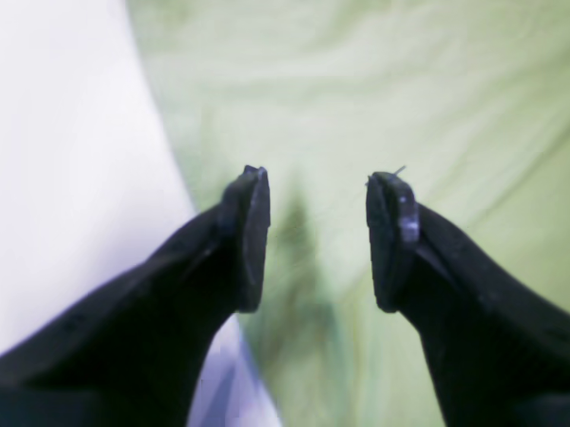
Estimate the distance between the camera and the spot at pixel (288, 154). approximately 204 millimeters
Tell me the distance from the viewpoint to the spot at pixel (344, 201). approximately 204 millimeters
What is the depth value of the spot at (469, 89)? approximately 220 millimeters
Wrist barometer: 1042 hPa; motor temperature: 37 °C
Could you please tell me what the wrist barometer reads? 1042 hPa
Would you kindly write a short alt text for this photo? Two dark gripper fingers are held open over a pale green cloth beside a white area.
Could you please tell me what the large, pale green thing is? It looks like a piece of soft cloth, possibly a garment.
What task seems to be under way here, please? The gripper seems to be getting ready to grasp or handle some fabric, though the exact task isn't clear.
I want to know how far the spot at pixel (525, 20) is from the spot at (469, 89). approximately 83 millimeters
